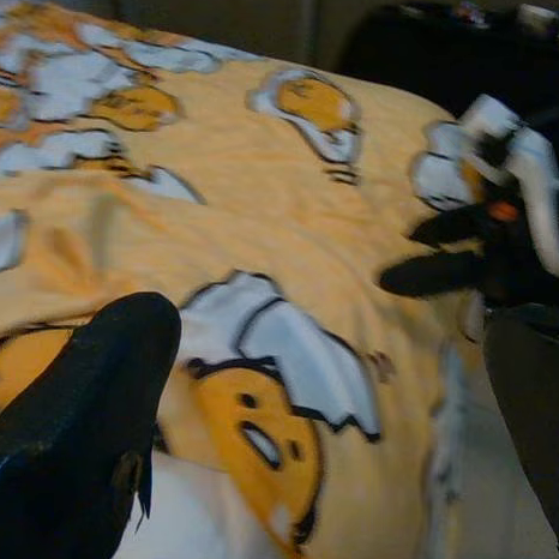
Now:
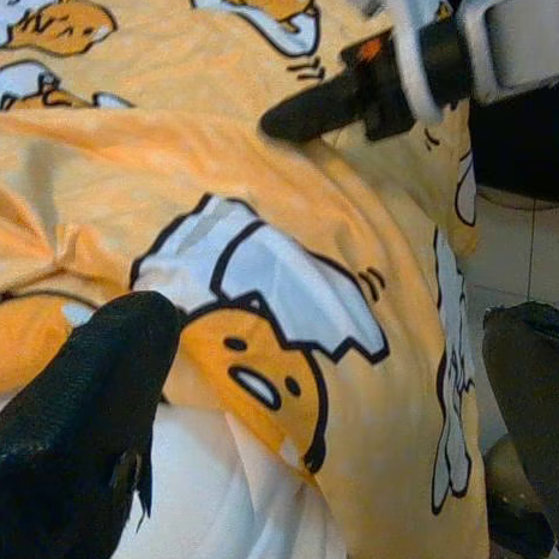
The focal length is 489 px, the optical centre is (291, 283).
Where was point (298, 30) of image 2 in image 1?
[336, 140]
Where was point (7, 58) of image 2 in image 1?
[86, 124]
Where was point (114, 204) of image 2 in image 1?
[156, 261]
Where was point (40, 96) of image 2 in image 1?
[107, 160]
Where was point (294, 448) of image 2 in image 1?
[286, 512]
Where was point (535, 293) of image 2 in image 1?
hidden
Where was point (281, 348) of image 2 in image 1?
[288, 412]
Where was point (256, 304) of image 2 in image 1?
[270, 367]
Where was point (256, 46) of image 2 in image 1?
[299, 149]
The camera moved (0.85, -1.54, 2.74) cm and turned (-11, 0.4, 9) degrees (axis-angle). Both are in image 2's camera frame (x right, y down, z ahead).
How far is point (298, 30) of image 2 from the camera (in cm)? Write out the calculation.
In image 1: (336, 140)
Lens distortion: small
Corrected for the turn = (336, 140) rotated by (11, -0.4, -9) degrees = (304, 25)
Shift in x = 304 − 298 = 6 px, too small to triangulate
Estimated depth ≈ 49.1 cm
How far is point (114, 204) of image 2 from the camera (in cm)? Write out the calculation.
In image 1: (156, 261)
Lens distortion: small
Corrected for the turn = (156, 261) rotated by (11, -0.4, -9) degrees = (140, 188)
Shift in x = 140 − 114 = 26 px
Pixels from centre = 140 − 291 = -151 px
Depth = (focal length × move right − pixels from centre × move ahead) ÷ shift = (489 × 0.85 − (-151) × 2.74) ÷ 26 = (415.65 − (-413.74)) ÷ 26 = 829.39 ÷ 26 = 31.9 cm
